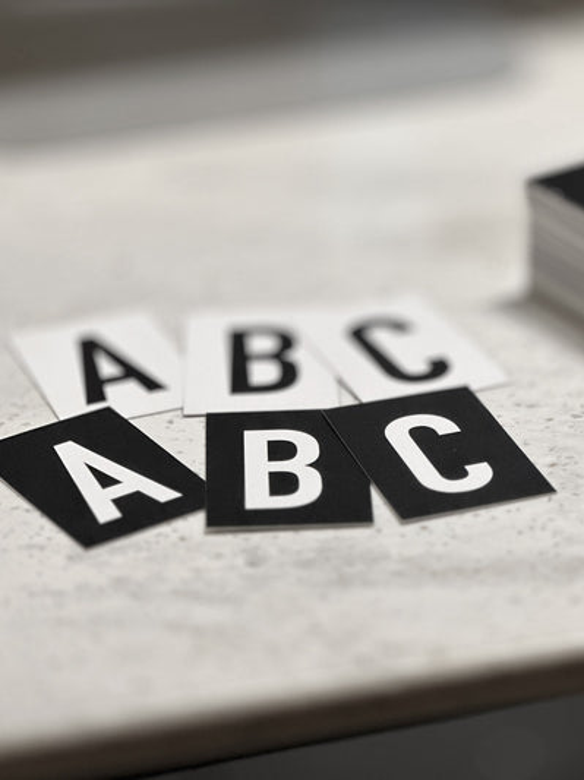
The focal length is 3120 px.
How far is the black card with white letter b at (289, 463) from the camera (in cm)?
109.2
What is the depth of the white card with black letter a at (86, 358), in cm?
118.3
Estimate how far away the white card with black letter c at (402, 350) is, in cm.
118.3
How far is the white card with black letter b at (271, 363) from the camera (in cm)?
116.9
